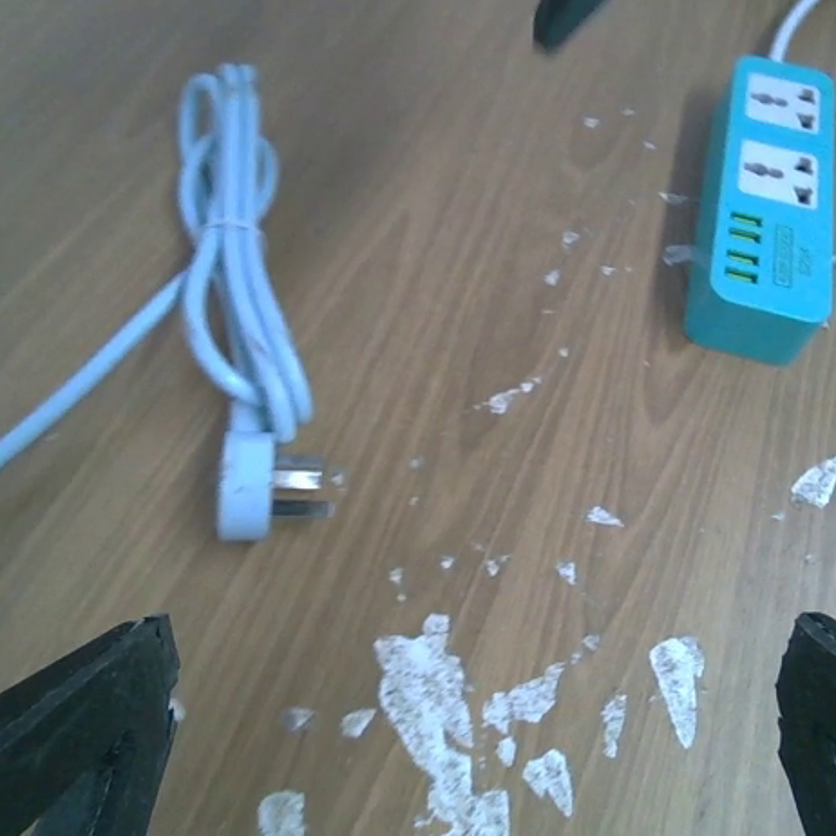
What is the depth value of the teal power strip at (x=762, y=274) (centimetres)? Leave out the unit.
27.9
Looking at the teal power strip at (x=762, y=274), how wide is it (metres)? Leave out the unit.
0.054
